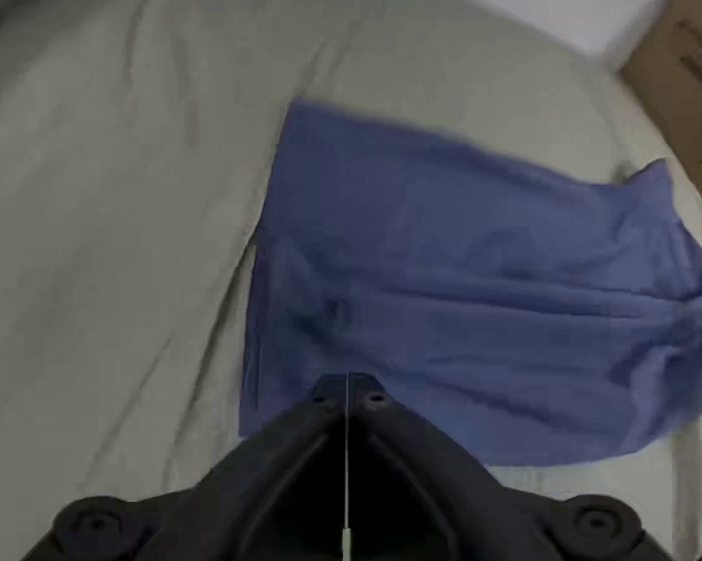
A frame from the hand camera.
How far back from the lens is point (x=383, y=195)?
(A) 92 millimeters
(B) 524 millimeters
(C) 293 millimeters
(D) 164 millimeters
(C)
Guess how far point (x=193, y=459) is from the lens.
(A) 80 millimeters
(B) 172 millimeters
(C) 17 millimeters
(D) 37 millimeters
(B)
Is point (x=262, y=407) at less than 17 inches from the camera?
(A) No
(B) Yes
(B)
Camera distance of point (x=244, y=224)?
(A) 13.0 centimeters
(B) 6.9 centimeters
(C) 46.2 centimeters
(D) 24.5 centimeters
(D)
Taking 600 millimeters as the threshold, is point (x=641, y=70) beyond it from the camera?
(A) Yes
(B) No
(A)
